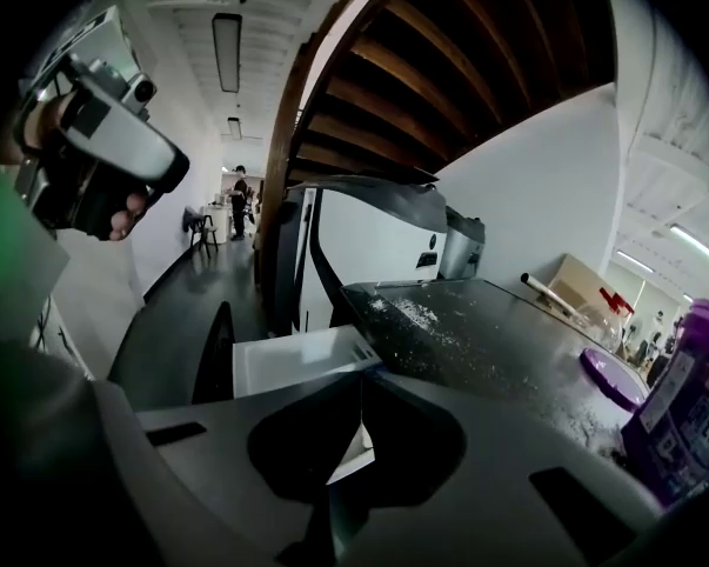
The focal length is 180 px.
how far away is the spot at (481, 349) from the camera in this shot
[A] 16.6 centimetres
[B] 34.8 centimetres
A

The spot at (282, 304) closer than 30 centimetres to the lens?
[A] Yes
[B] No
B

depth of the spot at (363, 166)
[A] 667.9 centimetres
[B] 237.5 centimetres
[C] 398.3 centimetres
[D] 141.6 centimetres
D

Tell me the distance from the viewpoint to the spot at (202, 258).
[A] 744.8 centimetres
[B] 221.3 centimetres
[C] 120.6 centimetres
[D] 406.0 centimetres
B

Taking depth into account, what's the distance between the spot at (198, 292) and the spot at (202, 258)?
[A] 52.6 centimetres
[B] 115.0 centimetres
B

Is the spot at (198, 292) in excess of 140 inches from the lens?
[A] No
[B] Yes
A

